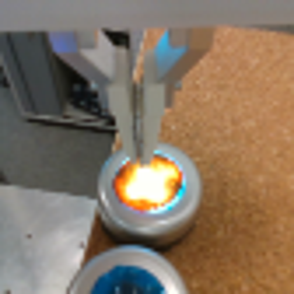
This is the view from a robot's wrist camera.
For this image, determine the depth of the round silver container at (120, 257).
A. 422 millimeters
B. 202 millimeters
B
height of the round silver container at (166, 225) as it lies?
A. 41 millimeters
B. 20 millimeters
A
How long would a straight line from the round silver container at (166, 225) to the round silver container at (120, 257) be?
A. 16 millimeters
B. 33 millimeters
B
